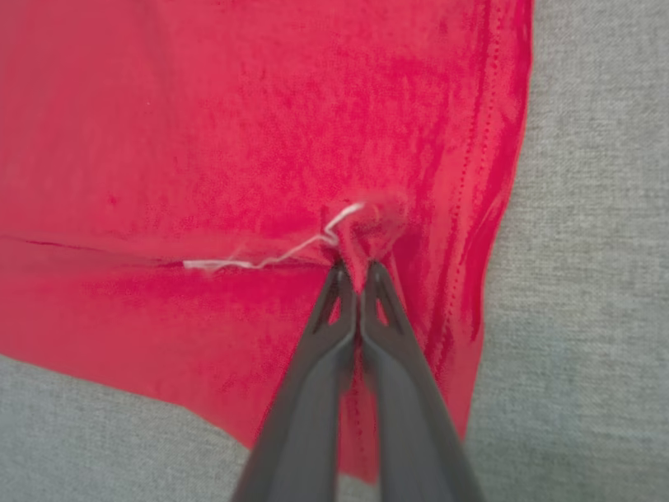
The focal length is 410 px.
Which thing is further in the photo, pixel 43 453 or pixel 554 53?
pixel 43 453

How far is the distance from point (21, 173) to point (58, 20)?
0.09m

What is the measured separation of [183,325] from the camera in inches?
6.23

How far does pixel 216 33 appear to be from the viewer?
170mm

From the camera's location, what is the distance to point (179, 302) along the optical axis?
16.0 centimetres

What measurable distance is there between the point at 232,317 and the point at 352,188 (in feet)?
0.21

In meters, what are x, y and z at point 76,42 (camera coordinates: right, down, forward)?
(-0.138, -0.111, 0.208)

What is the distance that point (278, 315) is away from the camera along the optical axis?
0.14m

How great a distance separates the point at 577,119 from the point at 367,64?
72 millimetres

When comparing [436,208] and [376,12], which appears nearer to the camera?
[436,208]

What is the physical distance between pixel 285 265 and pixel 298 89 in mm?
68

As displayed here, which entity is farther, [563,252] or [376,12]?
[376,12]

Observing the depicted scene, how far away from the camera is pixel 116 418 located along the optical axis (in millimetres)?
174

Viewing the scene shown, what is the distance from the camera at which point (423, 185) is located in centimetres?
12.7

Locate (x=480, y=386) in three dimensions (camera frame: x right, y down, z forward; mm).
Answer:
(44, 40, 121)

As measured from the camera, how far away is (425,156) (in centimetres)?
13.0

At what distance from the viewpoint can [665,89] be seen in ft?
0.36

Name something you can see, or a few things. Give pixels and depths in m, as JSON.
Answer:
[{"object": "garment", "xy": [187, 105], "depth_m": 0.169}]
